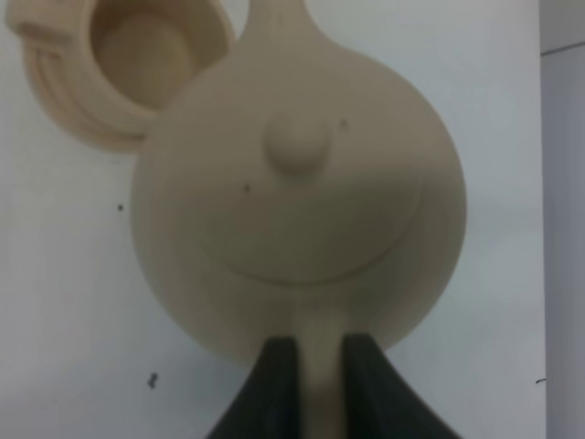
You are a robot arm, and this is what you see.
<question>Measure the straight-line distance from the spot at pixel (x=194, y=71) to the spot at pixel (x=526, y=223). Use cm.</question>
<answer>26.1 centimeters</answer>
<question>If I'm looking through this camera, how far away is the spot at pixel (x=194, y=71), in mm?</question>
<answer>229 millimeters</answer>
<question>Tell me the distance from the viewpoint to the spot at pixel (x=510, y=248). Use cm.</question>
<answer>37.4 centimeters</answer>
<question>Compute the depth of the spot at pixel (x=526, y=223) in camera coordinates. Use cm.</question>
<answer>38.4 centimeters</answer>
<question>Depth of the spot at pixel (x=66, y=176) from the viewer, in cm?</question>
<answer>22.1 centimeters</answer>
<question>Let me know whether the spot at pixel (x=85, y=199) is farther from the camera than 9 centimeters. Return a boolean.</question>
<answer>true</answer>
